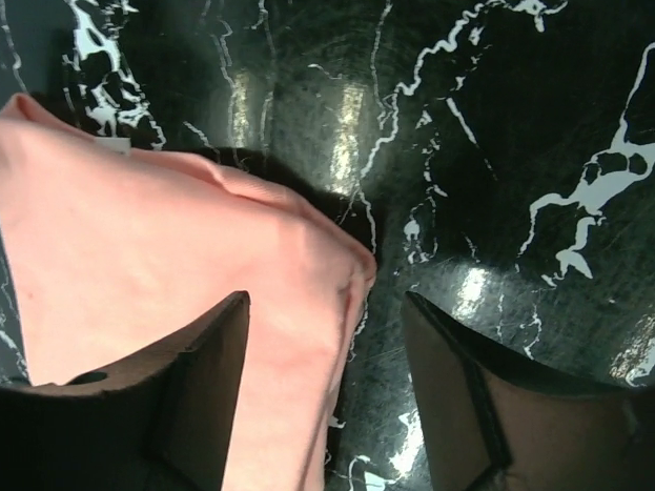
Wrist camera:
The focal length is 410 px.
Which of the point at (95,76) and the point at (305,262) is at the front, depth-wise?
The point at (305,262)
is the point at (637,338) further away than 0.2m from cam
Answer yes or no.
No
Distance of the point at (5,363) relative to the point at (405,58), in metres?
About 0.488m
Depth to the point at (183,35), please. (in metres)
About 0.169m
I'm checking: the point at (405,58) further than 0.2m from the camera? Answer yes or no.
No
